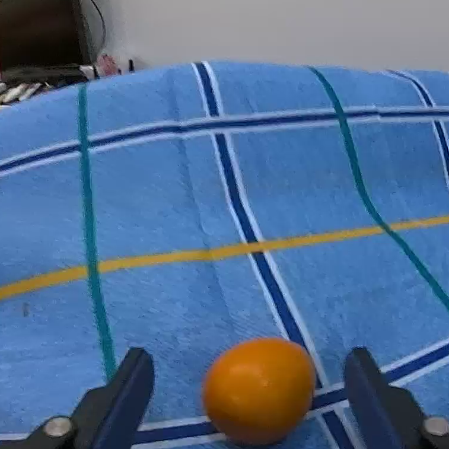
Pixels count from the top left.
What is the distance between the camera and the blue checked cloth in centimeters? Just the number.
19.0

What's the orange's width in centimeters? Just the number.
3.9

Estimate depth: the orange. I need it in centimeters. Just the number.
10.9

